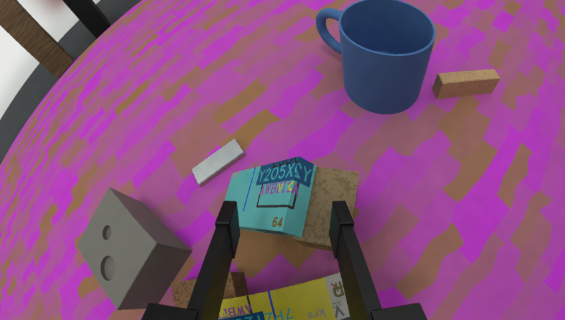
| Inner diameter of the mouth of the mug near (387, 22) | 0.07 m |
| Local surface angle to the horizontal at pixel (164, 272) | 90° |
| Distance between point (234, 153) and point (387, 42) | 0.19 m |
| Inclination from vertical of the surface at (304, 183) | 38° |
